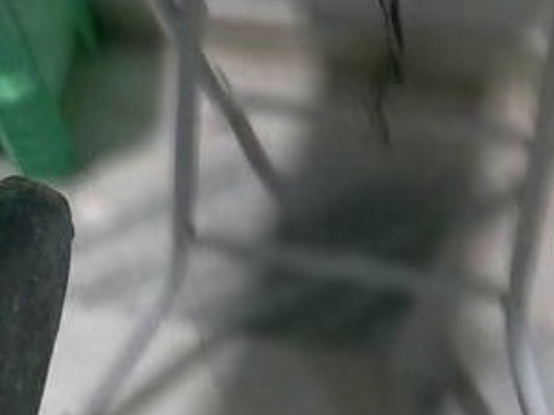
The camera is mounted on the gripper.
Q1. Is point [25, 31] less than 200 centimetres from the camera?
A. No
B. Yes
A1. B

Q2. I need to know which is nearer the camera, point [170, 278] or point [18, 101].
A. point [170, 278]
B. point [18, 101]
A2. A

Q3. please estimate depth for point [265, 157]
A. 56 centimetres
B. 368 centimetres
C. 197 centimetres
D. 105 centimetres
A3. D

Q4. How far does point [339, 356] lie from the point of view of this shot?
A. 88 centimetres
B. 50 centimetres
A4. A

Q5. how far is it point [25, 31] to point [170, 278]
A. 75 centimetres
B. 283 centimetres
C. 39 centimetres
D. 146 centimetres
A5. C

